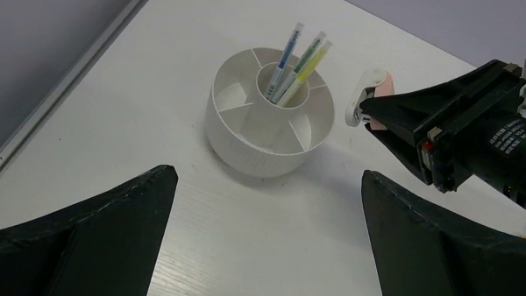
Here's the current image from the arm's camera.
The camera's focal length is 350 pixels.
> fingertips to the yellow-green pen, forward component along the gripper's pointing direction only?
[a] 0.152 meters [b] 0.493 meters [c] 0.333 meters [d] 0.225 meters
[d] 0.225 meters
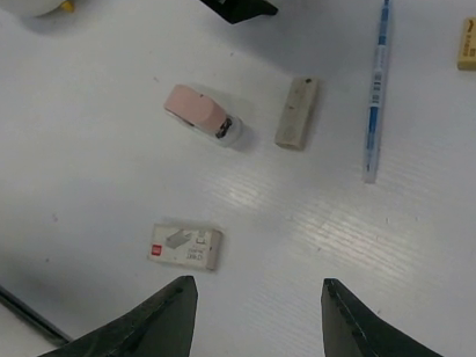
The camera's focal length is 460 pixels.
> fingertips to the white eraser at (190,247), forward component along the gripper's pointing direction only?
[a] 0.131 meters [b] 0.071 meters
[a] 0.131 meters
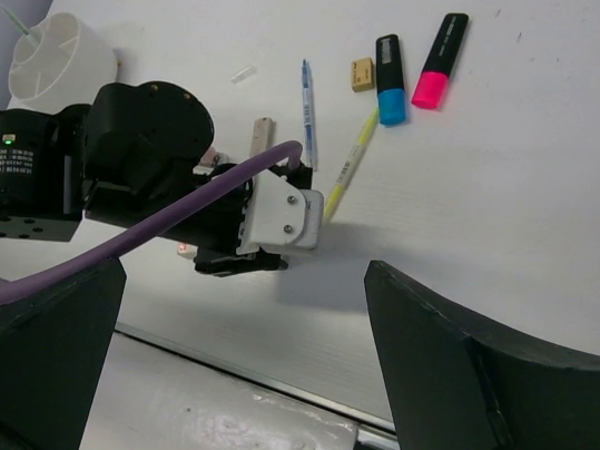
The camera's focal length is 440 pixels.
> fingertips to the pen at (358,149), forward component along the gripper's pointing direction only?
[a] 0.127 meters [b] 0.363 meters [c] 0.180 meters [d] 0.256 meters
[d] 0.256 meters
